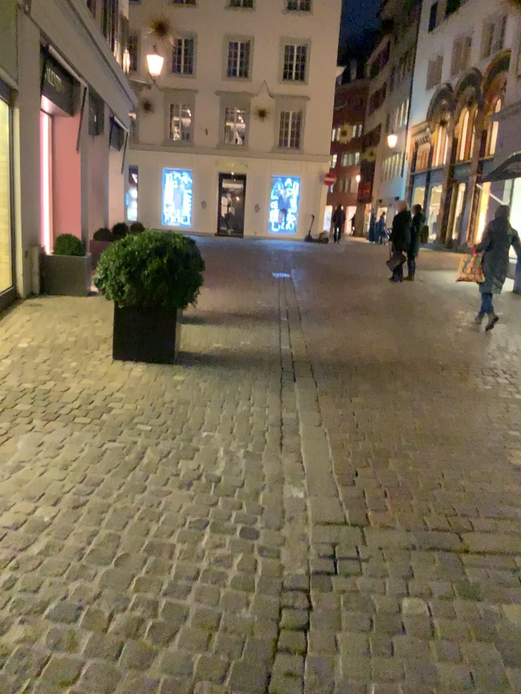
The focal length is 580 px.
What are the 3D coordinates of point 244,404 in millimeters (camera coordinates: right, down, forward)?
(-105, 443, 3969)

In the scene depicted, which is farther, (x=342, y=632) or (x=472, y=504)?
(x=472, y=504)

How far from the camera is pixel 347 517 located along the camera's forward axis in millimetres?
2576

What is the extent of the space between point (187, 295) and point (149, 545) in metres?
2.77

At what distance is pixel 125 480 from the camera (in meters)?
2.70

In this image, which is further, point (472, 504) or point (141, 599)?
point (472, 504)

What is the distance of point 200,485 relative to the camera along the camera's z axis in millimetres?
2740

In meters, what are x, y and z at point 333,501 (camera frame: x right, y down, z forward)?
(0.35, 0.76, 2.71)

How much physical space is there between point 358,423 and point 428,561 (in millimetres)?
1504

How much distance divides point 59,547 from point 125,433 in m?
1.13

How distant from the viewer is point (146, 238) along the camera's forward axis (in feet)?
14.7

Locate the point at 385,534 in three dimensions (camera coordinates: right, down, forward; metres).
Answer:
(0.53, 0.83, 2.45)

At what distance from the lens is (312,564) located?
2227mm

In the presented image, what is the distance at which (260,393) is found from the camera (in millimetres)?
4219

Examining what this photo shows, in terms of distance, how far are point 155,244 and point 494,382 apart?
2.95 metres

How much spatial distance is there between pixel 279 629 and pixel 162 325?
3056 millimetres

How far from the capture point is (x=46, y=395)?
12.1 feet

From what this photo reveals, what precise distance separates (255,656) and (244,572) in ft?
1.34

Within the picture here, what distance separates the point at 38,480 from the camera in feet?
8.55

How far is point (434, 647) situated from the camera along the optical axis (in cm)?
181
